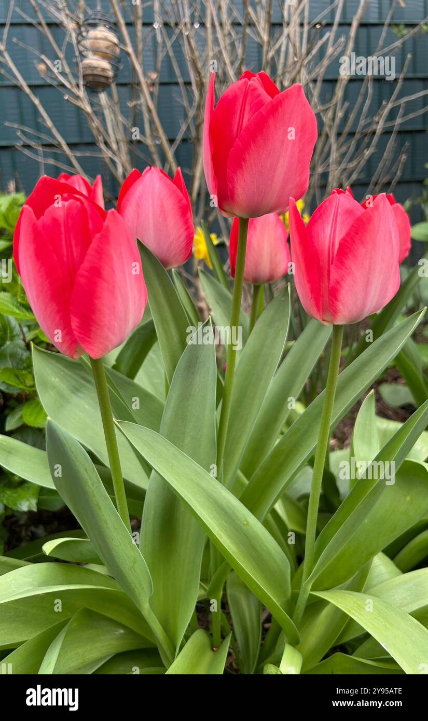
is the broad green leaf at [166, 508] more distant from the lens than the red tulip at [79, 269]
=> Yes
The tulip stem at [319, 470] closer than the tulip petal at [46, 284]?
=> No
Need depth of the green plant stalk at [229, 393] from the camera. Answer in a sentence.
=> The camera sees the green plant stalk at [229, 393] at a depth of 51 centimetres.
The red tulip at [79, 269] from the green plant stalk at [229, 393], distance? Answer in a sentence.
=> The estimated distance from the green plant stalk at [229, 393] to the red tulip at [79, 269] is 15 centimetres.
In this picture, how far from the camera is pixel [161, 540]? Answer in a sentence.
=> Seen from the camera, pixel [161, 540] lies at a depth of 52 centimetres.
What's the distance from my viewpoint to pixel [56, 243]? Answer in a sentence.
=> Seen from the camera, pixel [56, 243] lies at a depth of 41 centimetres.
